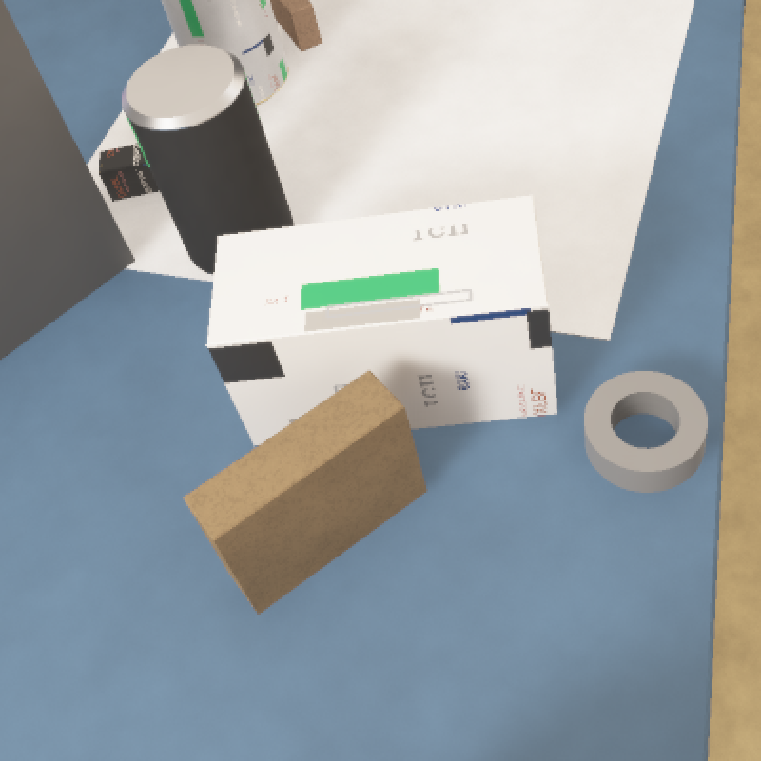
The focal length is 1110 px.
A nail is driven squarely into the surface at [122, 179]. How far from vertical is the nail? ~89 deg
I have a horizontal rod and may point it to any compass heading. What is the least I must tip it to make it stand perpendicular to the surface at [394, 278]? ~90 deg
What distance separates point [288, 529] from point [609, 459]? ~6.0 in
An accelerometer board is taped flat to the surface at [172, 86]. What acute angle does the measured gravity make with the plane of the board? ~90 deg
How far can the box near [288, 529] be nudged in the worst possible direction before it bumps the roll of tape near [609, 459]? ~3.1 in
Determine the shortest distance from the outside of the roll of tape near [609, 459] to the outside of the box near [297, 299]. ~0.6 in
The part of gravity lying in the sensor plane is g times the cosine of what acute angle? ~53 deg
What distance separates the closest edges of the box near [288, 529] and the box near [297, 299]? ~0.6 in
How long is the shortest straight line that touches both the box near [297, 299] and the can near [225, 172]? ~1.9 in
